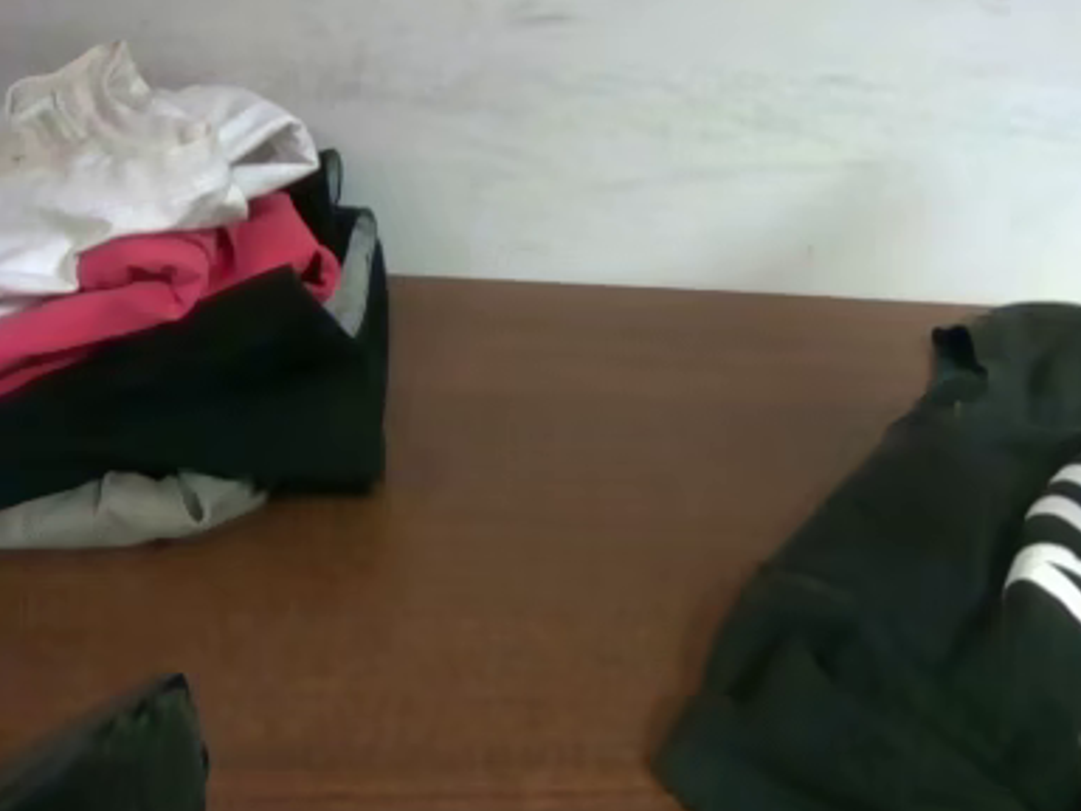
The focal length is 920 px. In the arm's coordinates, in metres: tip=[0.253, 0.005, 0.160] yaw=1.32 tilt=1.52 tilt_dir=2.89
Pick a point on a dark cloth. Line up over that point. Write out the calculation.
Dark cloth: pixel (240, 392)
Going straight down, the gripper lands: below the picture
Gap right in the picture ≈ -0.169 m
Gap up in the picture ≈ 0.277 m
Picture right, in the arm's axes = (cos(yaw), sin(yaw)) = (cos(1.32), sin(1.32)) = (0.248, 0.969)
Picture up, in the arm's axes = (-sin(yaw), cos(yaw)) = (-0.969, 0.248)
Move = gap right × picture right + gap up × picture up = -0.169 × (0.248, 0.969) + 0.277 × (-0.969, 0.248) = (-0.310, -0.095) m
Goal = tip + move = (0.253, 0.005) + (-0.310, -0.095) = (-0.057, -0.090) m
Distance to move = √((-0.310)² + (-0.095)²) = 0.324 m
Lined up to begin with (within 0.02 m)? 0.324 ≥ 0.02, so no
